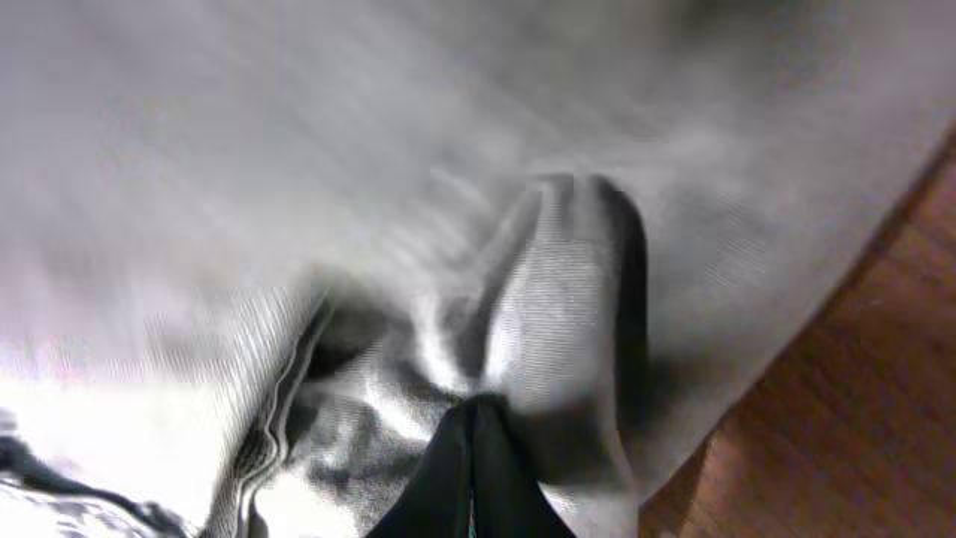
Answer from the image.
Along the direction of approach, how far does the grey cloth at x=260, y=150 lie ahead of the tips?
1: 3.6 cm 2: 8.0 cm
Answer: 1
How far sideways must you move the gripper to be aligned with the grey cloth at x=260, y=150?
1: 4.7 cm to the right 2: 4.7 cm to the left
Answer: 2
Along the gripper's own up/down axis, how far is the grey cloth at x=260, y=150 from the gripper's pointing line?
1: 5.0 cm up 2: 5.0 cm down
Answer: 1
